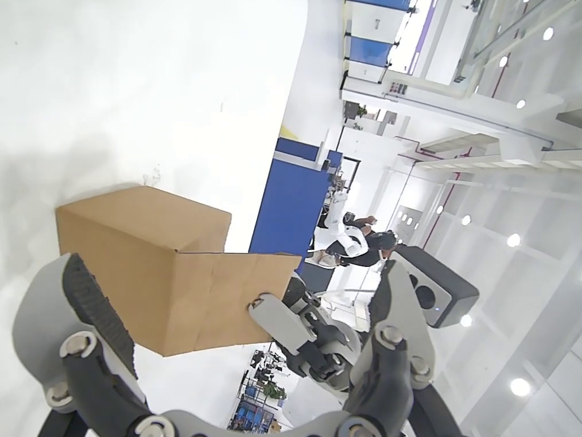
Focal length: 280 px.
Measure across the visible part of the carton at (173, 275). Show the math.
Real span ≈ 12.6 cm
Edges: (57, 231), (247, 304)
Span in the image = √((247 − 57)² + (304 − 231)²) = 204 px
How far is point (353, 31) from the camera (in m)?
4.262
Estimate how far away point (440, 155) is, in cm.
648.1
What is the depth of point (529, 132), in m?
4.425
